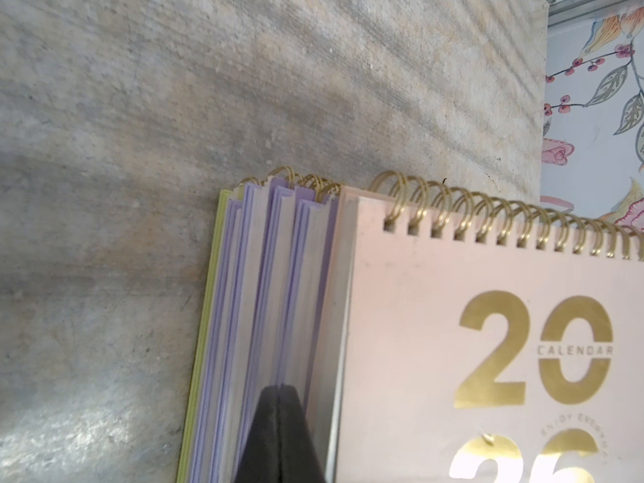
distance camera to pixel (611, 396) (centimetres) = 14.6
distance camera to pixel (161, 281) (centimetres) = 13.6
distance camera to pixel (182, 181) (centimetres) = 14.0
distance camera to pixel (515, 40) (centimetres) = 49.6
distance camera to pixel (90, 2) (centimetres) = 10.9
distance camera to pixel (152, 390) (centimetres) = 13.6
